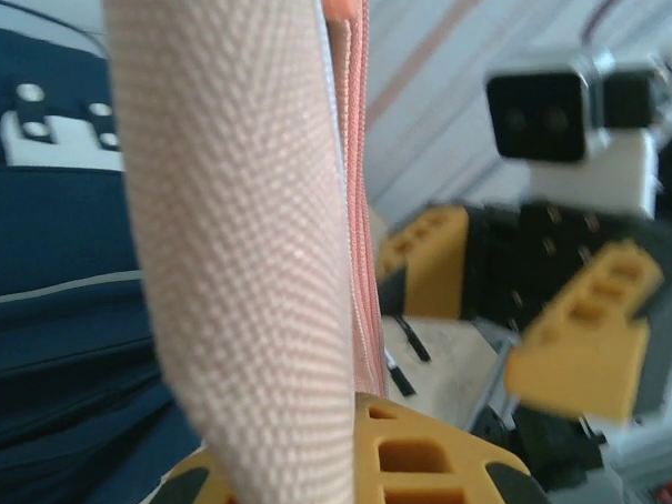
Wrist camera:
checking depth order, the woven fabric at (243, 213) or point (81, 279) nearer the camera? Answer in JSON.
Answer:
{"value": "woven fabric at (243, 213)"}
